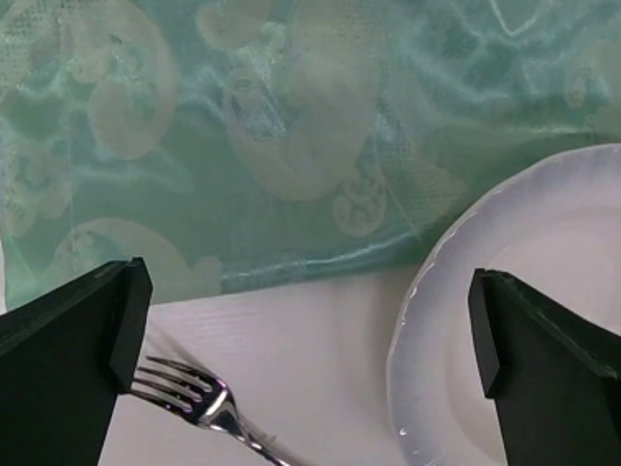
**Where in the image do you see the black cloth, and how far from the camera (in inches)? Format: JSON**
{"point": null, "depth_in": null}

**how far away is the surface at (x=616, y=221) from the camera in this shot
Answer in inches. Format: JSON**
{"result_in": 13}

**Give a pixel on the fork, and its distance along the optical axis in inches. Format: JSON**
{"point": [257, 450], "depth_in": 13}

**Which is farther out, the surface at (x=38, y=391) or the surface at (x=364, y=74)? Format: JSON**
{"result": "surface at (x=364, y=74)"}

